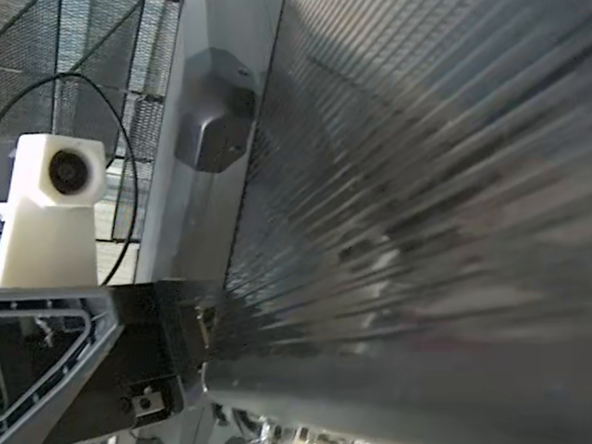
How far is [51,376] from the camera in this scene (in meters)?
0.282

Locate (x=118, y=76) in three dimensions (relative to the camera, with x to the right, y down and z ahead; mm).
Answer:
(-190, -157, 821)

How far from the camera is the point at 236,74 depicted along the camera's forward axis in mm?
377

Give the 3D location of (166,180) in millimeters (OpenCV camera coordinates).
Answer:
(-71, -23, 414)

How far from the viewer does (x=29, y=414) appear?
0.920 feet

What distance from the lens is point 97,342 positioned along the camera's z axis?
0.272 m

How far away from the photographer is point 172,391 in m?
0.358

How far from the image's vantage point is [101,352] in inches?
10.76

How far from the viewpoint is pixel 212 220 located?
404 mm

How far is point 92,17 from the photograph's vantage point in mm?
749

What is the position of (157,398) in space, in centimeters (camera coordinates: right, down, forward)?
(-6.5, 8.5, 35.2)

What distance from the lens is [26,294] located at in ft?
0.961
